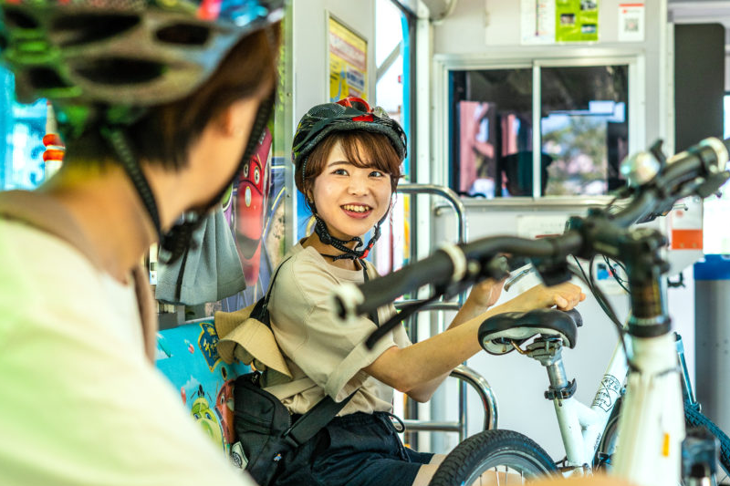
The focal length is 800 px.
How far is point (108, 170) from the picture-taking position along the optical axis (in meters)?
0.77

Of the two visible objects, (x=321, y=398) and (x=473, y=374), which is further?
(x=473, y=374)

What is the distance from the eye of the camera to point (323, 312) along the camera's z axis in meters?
1.72

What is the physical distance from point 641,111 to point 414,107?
1.20m

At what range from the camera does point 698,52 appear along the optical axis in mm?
4179

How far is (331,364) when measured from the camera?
1.73 m

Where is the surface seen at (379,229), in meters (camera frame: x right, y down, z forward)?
(0.04, -0.04, 2.16)

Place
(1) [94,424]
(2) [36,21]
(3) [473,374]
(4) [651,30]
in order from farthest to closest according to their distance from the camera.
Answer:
(4) [651,30]
(3) [473,374]
(2) [36,21]
(1) [94,424]

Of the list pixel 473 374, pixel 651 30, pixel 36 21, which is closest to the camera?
pixel 36 21

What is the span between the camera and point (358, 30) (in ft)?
9.65

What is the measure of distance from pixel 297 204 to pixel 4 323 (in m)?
1.97

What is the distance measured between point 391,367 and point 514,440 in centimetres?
30

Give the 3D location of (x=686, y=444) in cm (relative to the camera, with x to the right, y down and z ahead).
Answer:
(37, 23, 91)

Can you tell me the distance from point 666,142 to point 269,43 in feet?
12.4

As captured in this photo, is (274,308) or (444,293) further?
(274,308)

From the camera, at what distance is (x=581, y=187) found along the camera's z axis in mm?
4247

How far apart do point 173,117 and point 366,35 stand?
238cm

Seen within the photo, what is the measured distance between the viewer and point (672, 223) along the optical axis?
13.8 feet

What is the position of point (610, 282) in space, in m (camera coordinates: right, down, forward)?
(1.29, 0.21, 4.16)

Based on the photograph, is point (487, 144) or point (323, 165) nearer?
point (323, 165)

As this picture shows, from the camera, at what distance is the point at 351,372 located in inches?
65.6

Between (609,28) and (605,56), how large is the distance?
0.46 feet

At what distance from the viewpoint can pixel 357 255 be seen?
1985mm
